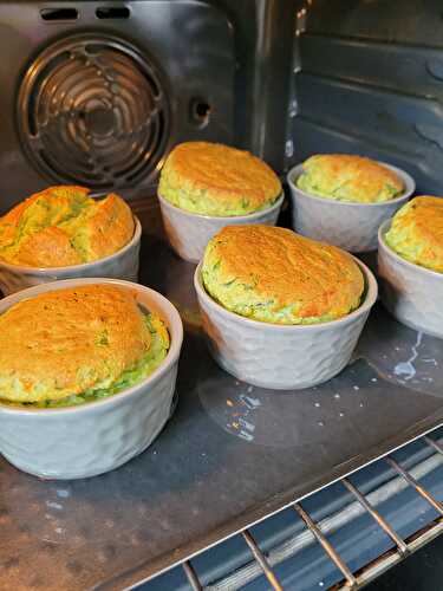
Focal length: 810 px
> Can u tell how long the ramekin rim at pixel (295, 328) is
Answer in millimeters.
Best guess, 101 millimeters.
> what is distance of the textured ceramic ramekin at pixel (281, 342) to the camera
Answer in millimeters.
About 443 millimeters from the camera.
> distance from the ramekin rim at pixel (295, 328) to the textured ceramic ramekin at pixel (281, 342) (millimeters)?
It comes to 12 millimeters.
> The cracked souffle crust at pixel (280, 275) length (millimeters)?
It's about 91 millimeters long.
